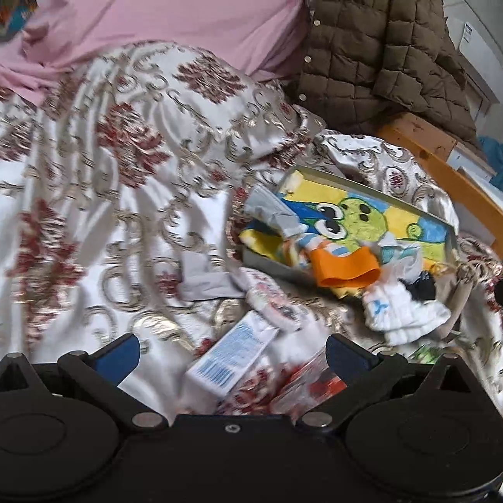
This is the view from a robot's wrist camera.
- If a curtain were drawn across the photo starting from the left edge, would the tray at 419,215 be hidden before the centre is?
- no
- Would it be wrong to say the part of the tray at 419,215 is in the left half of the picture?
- yes
